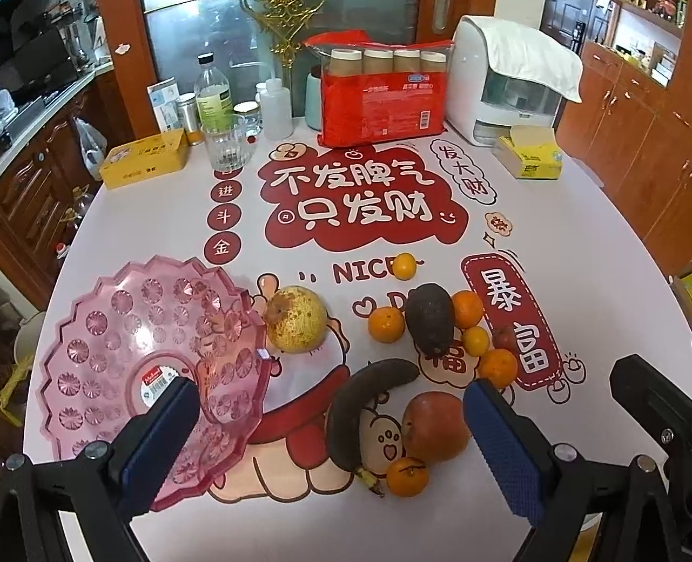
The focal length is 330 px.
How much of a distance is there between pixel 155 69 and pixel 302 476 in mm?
807

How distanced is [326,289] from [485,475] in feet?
0.948

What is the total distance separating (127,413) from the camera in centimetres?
29.2

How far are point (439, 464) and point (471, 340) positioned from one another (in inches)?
5.56

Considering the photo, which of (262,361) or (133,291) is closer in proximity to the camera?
(262,361)

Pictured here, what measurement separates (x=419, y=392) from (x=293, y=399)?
0.441ft

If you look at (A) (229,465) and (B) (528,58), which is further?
(B) (528,58)

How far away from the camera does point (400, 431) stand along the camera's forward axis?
1.020 ft

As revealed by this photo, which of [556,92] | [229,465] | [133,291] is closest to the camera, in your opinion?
[229,465]

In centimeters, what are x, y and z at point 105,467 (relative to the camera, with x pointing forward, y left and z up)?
(5.6, 5.9, -4.6)

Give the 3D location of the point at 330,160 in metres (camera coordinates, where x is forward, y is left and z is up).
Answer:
(0.590, 0.027, 0.224)

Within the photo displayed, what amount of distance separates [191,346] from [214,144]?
375 millimetres

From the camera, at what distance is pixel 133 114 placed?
0.581m

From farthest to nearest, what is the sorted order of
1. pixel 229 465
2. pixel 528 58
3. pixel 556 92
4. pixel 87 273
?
1. pixel 556 92
2. pixel 528 58
3. pixel 87 273
4. pixel 229 465

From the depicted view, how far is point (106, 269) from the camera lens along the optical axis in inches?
16.39

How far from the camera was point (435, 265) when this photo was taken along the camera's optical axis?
447 mm

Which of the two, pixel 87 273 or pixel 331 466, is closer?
pixel 331 466

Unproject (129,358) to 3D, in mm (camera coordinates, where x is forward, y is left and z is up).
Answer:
(328, 257, -91)

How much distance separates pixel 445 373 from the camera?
1.155 feet

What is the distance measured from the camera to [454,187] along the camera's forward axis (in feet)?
1.843

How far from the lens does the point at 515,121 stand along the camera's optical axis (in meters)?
0.588

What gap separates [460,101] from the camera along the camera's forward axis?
0.622m

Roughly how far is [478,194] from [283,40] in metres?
0.522
